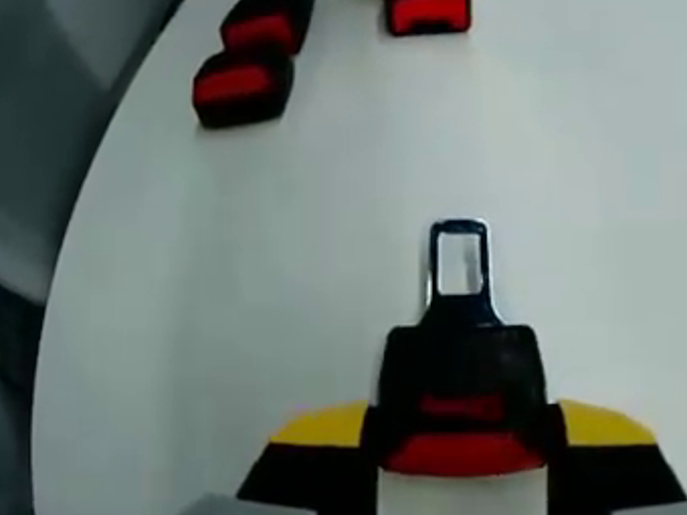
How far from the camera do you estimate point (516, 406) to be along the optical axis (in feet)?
0.346

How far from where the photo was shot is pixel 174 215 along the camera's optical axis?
201mm

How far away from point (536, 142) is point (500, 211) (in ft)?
0.140

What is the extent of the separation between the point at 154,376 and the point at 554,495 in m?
0.154

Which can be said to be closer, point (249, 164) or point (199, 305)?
point (199, 305)

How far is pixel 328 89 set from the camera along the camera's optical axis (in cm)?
21.8

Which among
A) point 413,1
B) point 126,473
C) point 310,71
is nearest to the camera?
point 126,473

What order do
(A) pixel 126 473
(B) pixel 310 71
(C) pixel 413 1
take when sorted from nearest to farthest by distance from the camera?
(A) pixel 126 473 < (C) pixel 413 1 < (B) pixel 310 71

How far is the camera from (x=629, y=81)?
0.589 feet

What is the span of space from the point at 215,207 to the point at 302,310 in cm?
7.1

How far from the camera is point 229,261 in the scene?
7.14 inches

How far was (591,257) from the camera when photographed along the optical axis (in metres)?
0.145

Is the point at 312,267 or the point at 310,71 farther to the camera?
the point at 310,71

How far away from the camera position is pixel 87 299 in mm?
192

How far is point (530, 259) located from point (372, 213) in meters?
0.066

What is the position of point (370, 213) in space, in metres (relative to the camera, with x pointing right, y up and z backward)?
(0.011, 0.018, -0.176)

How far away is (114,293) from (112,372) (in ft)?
0.127

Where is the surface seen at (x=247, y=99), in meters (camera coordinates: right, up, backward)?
(-0.051, 0.076, -0.200)

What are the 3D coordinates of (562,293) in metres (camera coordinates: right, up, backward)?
(0.079, -0.015, -0.142)

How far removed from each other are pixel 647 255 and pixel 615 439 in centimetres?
9.9

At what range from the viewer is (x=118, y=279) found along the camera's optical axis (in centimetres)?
19.2

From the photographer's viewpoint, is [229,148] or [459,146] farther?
[229,148]

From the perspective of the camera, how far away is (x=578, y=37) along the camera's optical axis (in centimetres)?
20.2
